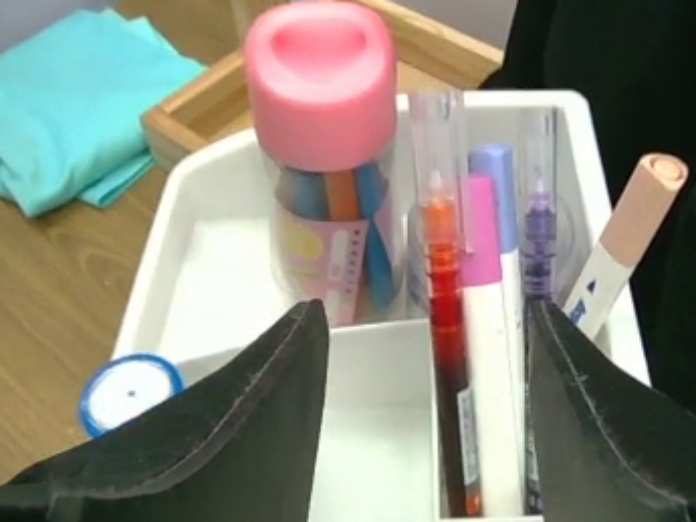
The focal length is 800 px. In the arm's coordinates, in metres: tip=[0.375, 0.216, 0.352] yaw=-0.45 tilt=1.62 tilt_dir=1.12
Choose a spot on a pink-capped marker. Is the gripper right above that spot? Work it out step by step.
Pink-capped marker: at (481, 267)
Spot straight below the gripper: (424, 499)
Gap right in the picture ≈ 0.015 m
Gap up in the picture ≈ 0.053 m
Picture right, in the arm's axes = (cos(yaw), sin(yaw)) = (cos(-0.45), sin(-0.45)) = (0.900, -0.435)
Picture up, in the arm's axes = (-sin(yaw), cos(yaw)) = (0.435, 0.900)
Move = gap right × picture right + gap up × picture up = 0.015 × (0.900, -0.435) + 0.053 × (0.435, 0.900) = (0.037, 0.041) m
New position = tip + move = (0.375, 0.216) + (0.037, 0.041) = (0.412, 0.257) m
Length of the move = √(0.037² + 0.041²) = 0.055 m
Lined up (within 0.02 m)? 0.055 ≥ 0.02, so no
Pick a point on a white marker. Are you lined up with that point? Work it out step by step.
White marker: at (656, 182)
Spot straight below the gripper: (424, 499)
Gap right in the picture ≈ 0.057 m
Gap up in the picture ≈ 0.052 m
Picture right, in the arm's axes = (cos(yaw), sin(yaw)) = (cos(-0.45), sin(-0.45)) = (0.900, -0.435)
Picture up, in the arm's axes = (-sin(yaw), cos(yaw)) = (0.435, 0.900)
Move = gap right × picture right + gap up × picture up = 0.057 × (0.900, -0.435) + 0.052 × (0.435, 0.900) = (0.074, 0.022) m
New position = tip + move = (0.375, 0.216) + (0.074, 0.022) = (0.449, 0.238) m
Length of the move = √(0.074² + 0.022²) = 0.077 m
Lined up (within 0.02 m)? 0.077 ≥ 0.02, so no
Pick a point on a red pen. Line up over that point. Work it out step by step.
Red pen: at (436, 109)
Spot straight below the gripper: (424, 499)
Gap right in the picture ≈ 0.002 m
Gap up in the picture ≈ 0.078 m
Picture right, in the arm's axes = (cos(yaw), sin(yaw)) = (cos(-0.45), sin(-0.45)) = (0.900, -0.435)
Picture up, in the arm's axes = (-sin(yaw), cos(yaw)) = (0.435, 0.900)
Move = gap right × picture right + gap up × picture up = 0.002 × (0.900, -0.435) + 0.078 × (0.435, 0.900) = (0.036, 0.069) m
New position = tip + move = (0.375, 0.216) + (0.036, 0.069) = (0.411, 0.285) m
Length of the move = √(0.036² + 0.069²) = 0.078 m
Lined up to begin with (within 0.02 m)? 0.078 ≥ 0.02, so no
